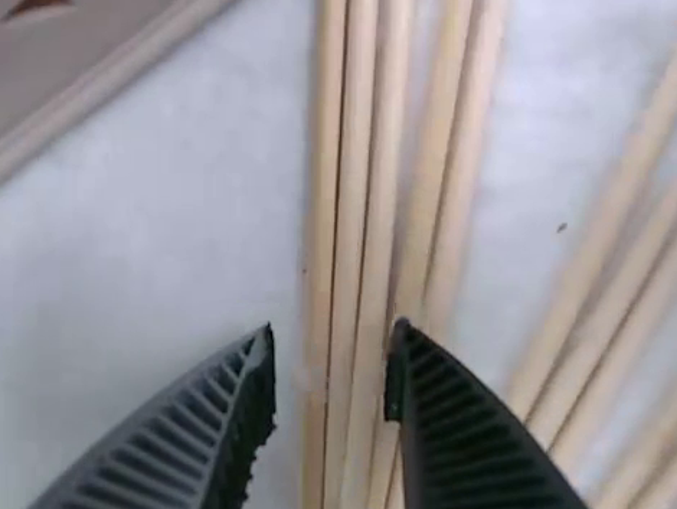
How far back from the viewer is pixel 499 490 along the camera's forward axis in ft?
0.292

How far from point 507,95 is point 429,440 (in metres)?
0.075

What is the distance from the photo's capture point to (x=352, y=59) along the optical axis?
0.446 feet

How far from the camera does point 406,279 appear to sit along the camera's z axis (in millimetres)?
141

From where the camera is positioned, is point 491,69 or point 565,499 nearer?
point 565,499

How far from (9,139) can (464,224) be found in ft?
0.339

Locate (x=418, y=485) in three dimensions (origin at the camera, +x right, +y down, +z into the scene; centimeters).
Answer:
(1.1, 3.2, 9.2)

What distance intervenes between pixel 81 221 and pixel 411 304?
0.260 ft

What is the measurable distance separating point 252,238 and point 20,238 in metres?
0.058

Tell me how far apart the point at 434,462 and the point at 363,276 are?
53mm

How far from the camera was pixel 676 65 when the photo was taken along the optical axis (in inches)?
5.16

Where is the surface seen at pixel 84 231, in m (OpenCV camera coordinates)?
(-0.060, -0.005, 0.152)

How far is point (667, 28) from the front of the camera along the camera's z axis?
0.131 metres

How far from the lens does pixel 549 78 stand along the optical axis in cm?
13.5

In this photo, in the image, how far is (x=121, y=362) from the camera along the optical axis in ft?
0.502

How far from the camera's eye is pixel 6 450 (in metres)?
0.160

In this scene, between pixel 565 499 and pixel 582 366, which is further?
pixel 582 366

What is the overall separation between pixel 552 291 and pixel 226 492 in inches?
3.16

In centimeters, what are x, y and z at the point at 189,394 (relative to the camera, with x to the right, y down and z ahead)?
(-2.5, 2.3, 10.8)

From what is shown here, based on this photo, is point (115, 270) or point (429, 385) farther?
point (115, 270)

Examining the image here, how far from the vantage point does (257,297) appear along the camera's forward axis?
14.7cm
